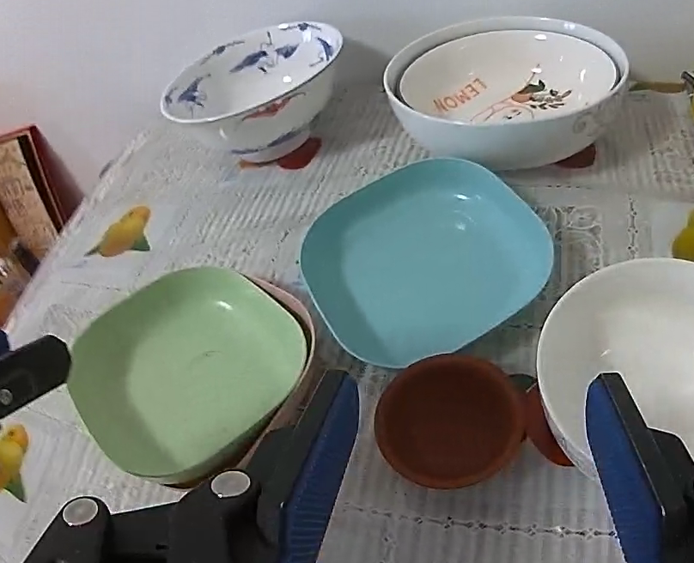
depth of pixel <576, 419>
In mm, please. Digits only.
199

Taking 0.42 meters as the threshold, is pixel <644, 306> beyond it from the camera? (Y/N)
N

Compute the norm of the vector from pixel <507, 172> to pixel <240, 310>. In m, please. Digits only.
0.21

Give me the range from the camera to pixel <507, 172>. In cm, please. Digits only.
37

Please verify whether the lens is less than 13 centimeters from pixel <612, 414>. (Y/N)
Y

